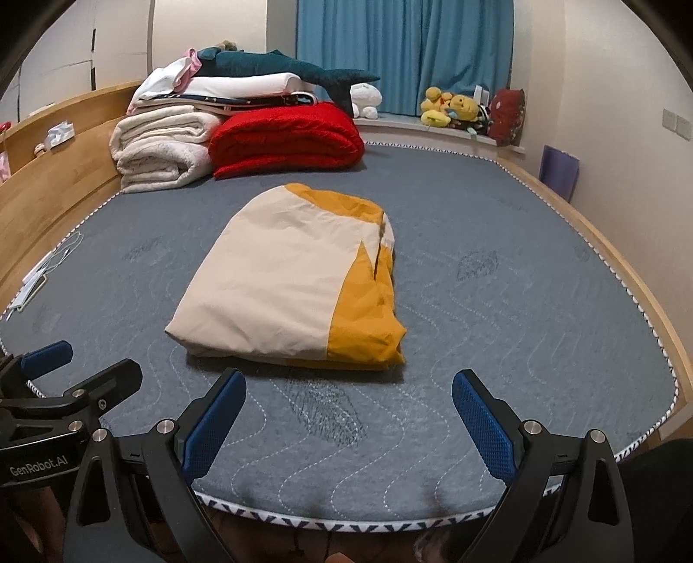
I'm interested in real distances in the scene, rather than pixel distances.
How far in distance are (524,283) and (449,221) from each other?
0.250 metres

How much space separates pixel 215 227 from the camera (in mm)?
580

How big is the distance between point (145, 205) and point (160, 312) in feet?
2.182

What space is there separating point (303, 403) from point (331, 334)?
89 mm

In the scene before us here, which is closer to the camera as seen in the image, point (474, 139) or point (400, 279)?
point (400, 279)

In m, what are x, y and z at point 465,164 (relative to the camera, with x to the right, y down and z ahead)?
(0.560, -0.607, 1.070)

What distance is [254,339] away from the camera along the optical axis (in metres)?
0.269

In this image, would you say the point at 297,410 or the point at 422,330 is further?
the point at 422,330

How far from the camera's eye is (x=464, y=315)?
1.245 feet

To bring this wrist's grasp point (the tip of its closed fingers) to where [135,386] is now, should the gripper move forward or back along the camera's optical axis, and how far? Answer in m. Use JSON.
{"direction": "back", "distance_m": 0.027}

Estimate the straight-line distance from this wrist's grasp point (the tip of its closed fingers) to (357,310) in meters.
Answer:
0.168

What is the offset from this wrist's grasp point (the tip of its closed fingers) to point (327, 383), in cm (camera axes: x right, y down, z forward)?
(-2.4, 6.9, 17.0)

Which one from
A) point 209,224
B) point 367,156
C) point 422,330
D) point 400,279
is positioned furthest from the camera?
point 367,156

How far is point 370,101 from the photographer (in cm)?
114.5

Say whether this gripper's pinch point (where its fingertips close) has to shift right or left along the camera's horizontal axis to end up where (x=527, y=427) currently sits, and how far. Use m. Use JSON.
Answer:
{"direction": "right", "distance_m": 0.060}

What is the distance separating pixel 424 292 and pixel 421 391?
0.579ft

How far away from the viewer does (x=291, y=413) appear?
0.880 feet

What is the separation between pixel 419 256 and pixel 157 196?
38.33 inches

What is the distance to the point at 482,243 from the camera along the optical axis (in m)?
0.541

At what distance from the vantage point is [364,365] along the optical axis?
0.292 meters

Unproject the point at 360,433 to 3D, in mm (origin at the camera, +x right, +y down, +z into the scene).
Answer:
(13, 147, 253)

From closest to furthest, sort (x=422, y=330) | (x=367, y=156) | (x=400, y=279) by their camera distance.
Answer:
(x=422, y=330), (x=400, y=279), (x=367, y=156)

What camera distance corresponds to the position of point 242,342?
0.269m

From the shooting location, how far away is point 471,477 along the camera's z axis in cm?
20.7

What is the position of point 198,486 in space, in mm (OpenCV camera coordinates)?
(-156, 202, 191)

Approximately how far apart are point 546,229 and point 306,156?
0.827 meters
